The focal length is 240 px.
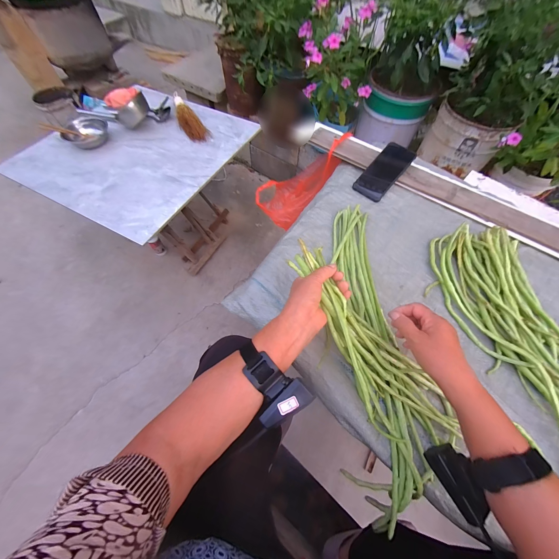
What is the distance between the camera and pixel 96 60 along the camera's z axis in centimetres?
188.4

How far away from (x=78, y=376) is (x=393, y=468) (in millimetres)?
1275

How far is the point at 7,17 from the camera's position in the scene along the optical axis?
1.602m

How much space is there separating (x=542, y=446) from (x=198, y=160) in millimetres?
1228

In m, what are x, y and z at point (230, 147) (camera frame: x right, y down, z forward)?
(-0.212, -0.571, 1.051)

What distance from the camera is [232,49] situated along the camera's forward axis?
1214 mm

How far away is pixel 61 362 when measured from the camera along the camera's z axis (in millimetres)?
1079

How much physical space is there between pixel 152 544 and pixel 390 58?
145.5cm

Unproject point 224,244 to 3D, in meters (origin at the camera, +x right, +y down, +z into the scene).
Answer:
(-0.320, -0.205, 1.402)

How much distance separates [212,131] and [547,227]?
47.73 inches

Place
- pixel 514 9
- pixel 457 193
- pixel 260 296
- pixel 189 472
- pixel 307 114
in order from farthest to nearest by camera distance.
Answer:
pixel 307 114 → pixel 514 9 → pixel 457 193 → pixel 260 296 → pixel 189 472

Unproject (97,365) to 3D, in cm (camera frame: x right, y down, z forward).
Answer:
(-82.6, 39.1, 110.0)

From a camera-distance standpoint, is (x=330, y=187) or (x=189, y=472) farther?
(x=330, y=187)

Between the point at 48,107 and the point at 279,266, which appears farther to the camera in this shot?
the point at 48,107

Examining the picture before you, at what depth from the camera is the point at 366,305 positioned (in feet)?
1.512

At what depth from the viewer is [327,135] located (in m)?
0.702

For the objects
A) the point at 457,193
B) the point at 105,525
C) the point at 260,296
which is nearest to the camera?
the point at 105,525

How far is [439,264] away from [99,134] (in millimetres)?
1349

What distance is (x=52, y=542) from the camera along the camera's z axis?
0.551 feet

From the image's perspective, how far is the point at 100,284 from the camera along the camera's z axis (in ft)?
4.139

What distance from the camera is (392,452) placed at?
36.4cm

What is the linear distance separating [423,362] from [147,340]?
46.79 inches

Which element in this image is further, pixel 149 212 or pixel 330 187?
pixel 149 212
